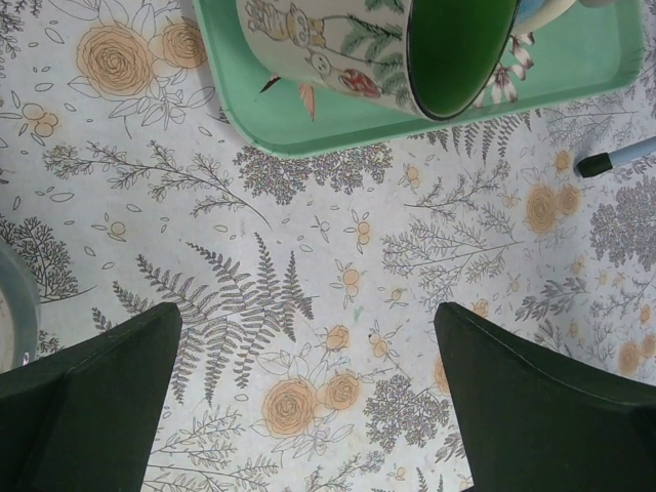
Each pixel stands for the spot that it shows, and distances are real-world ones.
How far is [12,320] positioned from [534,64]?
1.409ft

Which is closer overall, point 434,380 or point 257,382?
point 257,382

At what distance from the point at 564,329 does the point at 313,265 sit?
285mm

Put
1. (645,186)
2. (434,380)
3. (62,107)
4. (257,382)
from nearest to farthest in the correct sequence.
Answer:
(62,107), (257,382), (434,380), (645,186)

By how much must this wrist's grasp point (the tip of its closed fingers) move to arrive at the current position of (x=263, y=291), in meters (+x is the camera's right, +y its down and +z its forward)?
(-0.036, 0.009, 0.137)

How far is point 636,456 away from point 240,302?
240 mm

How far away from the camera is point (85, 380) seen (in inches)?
3.37

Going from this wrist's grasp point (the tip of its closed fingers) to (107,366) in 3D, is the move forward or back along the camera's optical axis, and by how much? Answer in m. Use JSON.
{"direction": "back", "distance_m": 0.055}

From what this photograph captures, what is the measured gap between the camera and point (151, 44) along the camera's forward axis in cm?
25.0

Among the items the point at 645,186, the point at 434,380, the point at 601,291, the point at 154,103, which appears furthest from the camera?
the point at 645,186

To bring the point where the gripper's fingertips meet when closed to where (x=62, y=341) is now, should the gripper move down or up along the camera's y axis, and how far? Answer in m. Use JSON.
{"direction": "down", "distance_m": 0.031}

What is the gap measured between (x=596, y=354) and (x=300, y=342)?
0.343 meters

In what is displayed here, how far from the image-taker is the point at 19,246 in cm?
22.2

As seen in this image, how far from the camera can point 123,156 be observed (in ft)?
0.802

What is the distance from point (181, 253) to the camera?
0.261 meters

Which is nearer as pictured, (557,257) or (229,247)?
(229,247)

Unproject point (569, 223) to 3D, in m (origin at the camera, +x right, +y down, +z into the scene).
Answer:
(0.236, -0.021, 0.434)

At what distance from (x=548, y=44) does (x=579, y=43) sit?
0.152 ft

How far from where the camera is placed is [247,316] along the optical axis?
0.281 metres

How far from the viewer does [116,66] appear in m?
0.242

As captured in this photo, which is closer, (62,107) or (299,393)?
(62,107)

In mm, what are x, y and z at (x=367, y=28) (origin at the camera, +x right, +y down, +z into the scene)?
(16, -91, 184)

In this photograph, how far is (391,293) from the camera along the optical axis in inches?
13.18

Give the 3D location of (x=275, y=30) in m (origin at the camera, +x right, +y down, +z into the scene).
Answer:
(-0.027, -0.109, 0.221)

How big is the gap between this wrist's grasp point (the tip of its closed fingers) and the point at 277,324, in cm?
14.8

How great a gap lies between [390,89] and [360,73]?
0.016 meters

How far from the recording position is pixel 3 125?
217 millimetres
